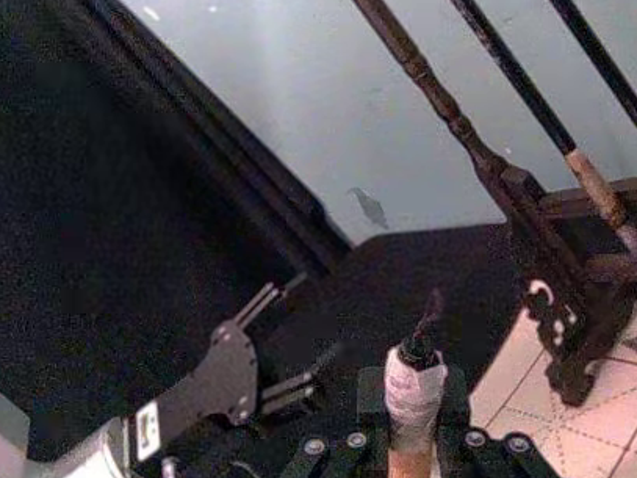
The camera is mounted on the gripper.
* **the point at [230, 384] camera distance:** 0.38 meters
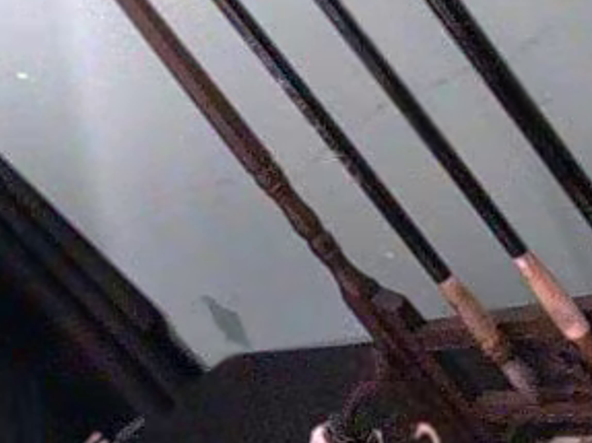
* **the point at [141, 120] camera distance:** 0.69 meters
